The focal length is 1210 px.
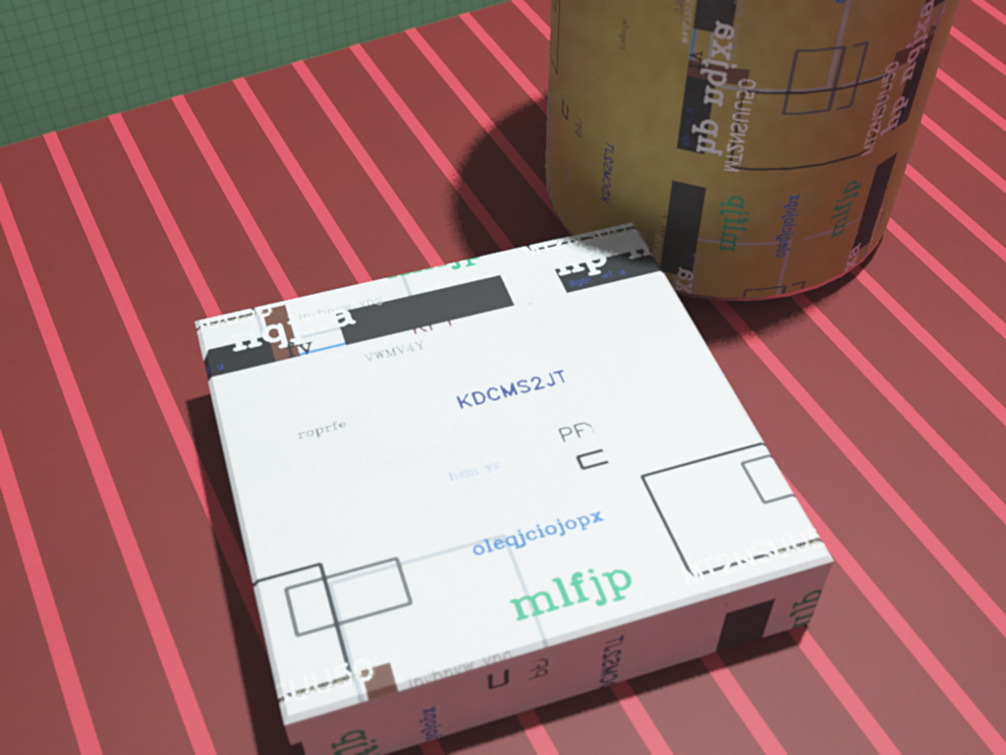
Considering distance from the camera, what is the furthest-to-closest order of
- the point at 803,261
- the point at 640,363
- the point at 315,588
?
the point at 803,261, the point at 640,363, the point at 315,588

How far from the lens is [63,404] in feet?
0.739

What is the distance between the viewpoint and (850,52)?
196mm

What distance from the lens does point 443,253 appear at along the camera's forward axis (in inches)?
9.92

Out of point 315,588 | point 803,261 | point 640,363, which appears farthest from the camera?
point 803,261

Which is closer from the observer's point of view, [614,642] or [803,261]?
[614,642]

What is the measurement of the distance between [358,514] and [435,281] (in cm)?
5.2

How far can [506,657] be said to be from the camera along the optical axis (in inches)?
6.69

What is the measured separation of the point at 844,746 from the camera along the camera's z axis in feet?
0.596

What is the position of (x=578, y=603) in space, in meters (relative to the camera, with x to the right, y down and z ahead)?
(0.011, 0.033, 0.175)

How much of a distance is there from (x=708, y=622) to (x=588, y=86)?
98 mm

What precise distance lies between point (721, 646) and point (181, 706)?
8.4cm

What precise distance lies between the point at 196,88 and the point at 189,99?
0.440 m

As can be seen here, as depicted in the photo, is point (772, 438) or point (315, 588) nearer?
point (315, 588)

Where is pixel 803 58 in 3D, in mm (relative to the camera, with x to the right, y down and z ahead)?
(48, -51, 195)

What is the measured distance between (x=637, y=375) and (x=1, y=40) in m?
0.539

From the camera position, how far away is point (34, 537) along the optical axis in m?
0.206

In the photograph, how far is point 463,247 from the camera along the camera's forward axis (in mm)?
253

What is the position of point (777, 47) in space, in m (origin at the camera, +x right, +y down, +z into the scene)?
(0.044, -0.053, 0.193)

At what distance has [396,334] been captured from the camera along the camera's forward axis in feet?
0.687

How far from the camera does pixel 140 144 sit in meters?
0.275

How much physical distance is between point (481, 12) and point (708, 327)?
12.0 cm
